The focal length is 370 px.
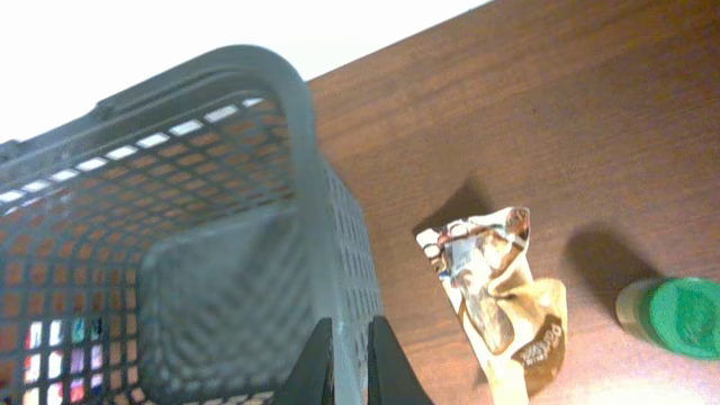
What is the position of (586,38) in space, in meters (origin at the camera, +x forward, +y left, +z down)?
(0.456, -0.290, -0.205)

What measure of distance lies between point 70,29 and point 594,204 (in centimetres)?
61.6

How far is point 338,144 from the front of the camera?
1.741ft

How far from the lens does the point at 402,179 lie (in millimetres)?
489

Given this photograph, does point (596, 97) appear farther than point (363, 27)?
No

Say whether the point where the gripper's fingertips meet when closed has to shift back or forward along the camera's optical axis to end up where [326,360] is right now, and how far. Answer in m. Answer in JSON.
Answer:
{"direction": "back", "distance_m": 0.023}

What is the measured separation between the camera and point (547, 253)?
415 mm

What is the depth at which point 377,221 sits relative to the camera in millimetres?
487

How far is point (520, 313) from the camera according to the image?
376mm

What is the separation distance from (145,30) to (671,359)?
2.180 ft

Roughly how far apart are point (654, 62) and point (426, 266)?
1.181 feet

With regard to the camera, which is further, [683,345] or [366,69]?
[366,69]

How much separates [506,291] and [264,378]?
0.31 meters

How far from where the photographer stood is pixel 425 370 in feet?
1.40

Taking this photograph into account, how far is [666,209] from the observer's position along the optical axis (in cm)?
38.9

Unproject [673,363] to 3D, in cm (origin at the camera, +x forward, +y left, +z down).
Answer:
(35.9, -31.4, 16.1)

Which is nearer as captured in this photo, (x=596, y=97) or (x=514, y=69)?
(x=596, y=97)

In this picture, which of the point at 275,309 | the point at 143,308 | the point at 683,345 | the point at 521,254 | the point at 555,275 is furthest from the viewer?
the point at 143,308

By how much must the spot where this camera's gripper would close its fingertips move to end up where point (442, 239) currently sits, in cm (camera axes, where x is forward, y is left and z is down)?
(34.6, -10.4, 1.1)

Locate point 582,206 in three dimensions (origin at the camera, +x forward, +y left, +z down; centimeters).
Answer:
(41.5, -25.8, 0.6)

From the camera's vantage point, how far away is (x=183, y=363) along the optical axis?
492mm

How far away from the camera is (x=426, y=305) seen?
1.455 ft

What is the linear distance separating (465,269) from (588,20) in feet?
1.17

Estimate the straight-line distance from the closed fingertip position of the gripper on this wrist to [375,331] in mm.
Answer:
14

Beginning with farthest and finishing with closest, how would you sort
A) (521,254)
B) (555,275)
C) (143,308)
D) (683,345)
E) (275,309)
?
(143,308)
(275,309)
(555,275)
(521,254)
(683,345)

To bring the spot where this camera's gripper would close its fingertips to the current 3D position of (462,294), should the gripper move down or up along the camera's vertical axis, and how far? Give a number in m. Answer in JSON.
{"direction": "down", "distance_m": 0.074}

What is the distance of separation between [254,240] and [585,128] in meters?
0.44
